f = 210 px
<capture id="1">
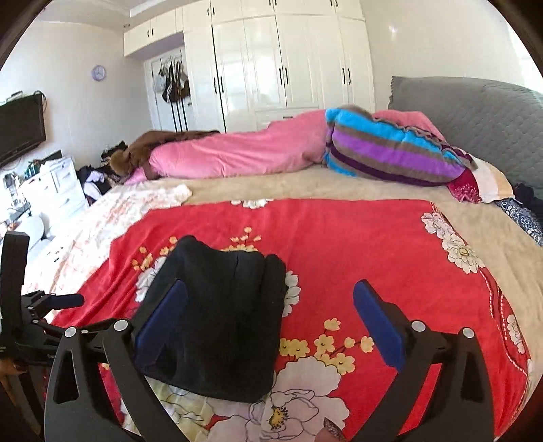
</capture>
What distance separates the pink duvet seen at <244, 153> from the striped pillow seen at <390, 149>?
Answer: 54.4 centimeters
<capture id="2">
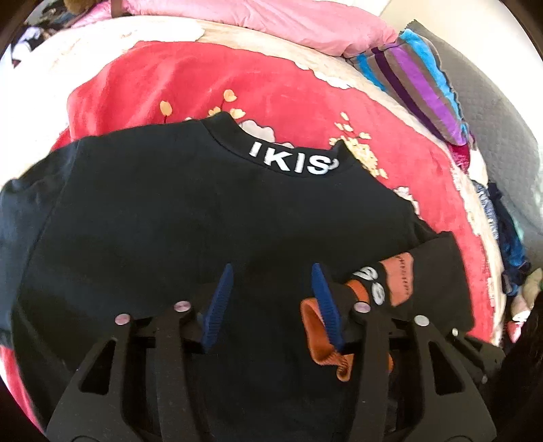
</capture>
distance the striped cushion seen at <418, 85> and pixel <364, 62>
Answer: 21.6 centimeters
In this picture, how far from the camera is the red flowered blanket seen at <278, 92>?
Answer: 24.3 centimeters
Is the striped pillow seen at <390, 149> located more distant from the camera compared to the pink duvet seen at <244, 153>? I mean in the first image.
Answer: no
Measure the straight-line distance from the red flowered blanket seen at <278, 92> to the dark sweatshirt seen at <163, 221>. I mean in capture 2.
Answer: 22.4 centimeters
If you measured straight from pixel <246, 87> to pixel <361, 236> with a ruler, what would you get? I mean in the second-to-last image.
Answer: 247.6 centimeters
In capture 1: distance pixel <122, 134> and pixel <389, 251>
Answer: 307.1 centimeters
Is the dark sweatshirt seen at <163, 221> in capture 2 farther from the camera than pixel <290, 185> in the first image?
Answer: no
